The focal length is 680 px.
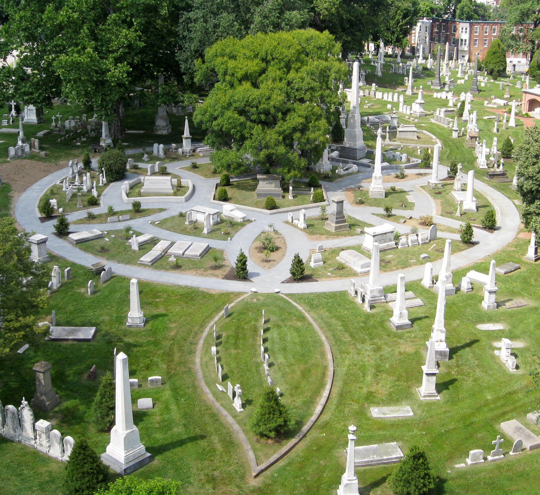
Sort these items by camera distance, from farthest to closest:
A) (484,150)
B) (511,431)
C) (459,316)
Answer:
1. (484,150)
2. (459,316)
3. (511,431)

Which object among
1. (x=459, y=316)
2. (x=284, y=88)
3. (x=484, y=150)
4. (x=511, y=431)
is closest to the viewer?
(x=511, y=431)

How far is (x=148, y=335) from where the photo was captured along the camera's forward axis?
29.2 m

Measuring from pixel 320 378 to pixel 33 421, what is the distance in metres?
10.4

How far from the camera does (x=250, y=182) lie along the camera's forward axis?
49.9 metres

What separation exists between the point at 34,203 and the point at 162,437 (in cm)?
2746

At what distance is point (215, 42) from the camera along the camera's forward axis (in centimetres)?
5438

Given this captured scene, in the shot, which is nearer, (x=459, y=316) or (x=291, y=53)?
(x=459, y=316)

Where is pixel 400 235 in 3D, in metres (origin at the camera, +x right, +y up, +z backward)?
(7.60, 0.72, -39.66)

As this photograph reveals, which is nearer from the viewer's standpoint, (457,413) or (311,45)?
(457,413)

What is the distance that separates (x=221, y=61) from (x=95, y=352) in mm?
27406

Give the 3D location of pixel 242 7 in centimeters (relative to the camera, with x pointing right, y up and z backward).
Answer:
(-228, 2015, -5706)

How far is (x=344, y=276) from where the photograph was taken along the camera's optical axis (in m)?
34.8

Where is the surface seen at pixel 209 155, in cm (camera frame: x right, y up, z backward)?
(-502, 761, -5622)

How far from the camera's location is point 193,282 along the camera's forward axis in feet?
112

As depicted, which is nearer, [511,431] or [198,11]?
[511,431]

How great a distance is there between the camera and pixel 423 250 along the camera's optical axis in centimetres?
3794

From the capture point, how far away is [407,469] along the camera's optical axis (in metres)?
19.5

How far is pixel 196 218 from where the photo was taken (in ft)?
137

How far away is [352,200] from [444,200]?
6.21 m

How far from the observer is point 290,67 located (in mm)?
47562

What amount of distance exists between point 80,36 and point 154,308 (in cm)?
2919

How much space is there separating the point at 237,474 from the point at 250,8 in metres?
45.3
